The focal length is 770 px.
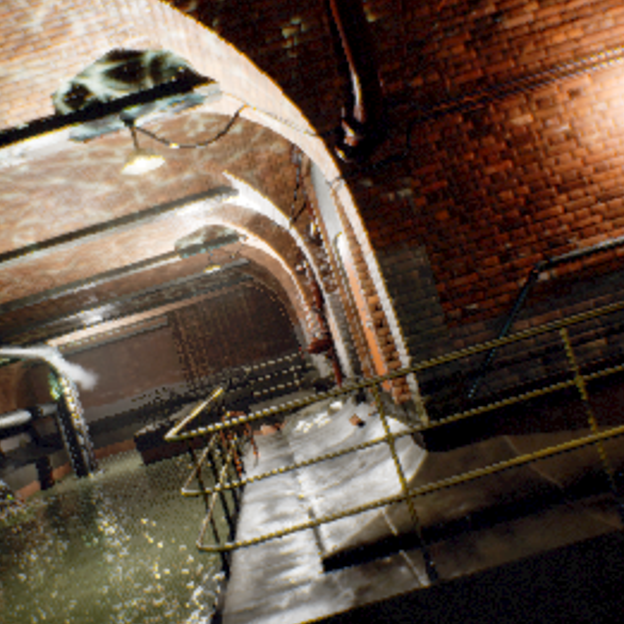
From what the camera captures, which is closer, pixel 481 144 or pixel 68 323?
pixel 481 144

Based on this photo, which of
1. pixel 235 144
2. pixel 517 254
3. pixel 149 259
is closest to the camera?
pixel 517 254

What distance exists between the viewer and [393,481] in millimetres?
6949

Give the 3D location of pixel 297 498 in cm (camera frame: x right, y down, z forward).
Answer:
(-19, 208, 856)

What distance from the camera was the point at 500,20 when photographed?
24.4 feet

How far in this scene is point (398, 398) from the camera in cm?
861

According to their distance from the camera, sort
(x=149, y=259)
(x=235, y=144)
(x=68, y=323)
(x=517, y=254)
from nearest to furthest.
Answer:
(x=517, y=254) < (x=235, y=144) < (x=149, y=259) < (x=68, y=323)

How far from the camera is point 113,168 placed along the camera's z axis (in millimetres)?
10569

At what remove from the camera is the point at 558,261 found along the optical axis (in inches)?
286

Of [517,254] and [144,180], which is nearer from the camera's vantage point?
[517,254]

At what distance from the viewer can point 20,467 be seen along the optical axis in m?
30.5

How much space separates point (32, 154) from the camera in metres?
7.58

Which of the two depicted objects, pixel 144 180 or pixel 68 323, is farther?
pixel 68 323

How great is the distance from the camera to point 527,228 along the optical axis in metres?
7.35

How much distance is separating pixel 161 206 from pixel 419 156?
236 inches

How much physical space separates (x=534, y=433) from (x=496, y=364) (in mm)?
758

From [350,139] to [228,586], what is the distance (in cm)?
383

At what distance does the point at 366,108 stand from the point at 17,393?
36.3m

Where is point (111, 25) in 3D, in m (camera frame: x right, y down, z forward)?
(-1.70, -2.40, 6.28)

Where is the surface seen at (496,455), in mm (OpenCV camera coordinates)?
(1529, 1216, 6665)

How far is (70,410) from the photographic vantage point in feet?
103

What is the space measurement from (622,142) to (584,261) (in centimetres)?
118

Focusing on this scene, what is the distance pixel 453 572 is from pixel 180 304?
27.5m
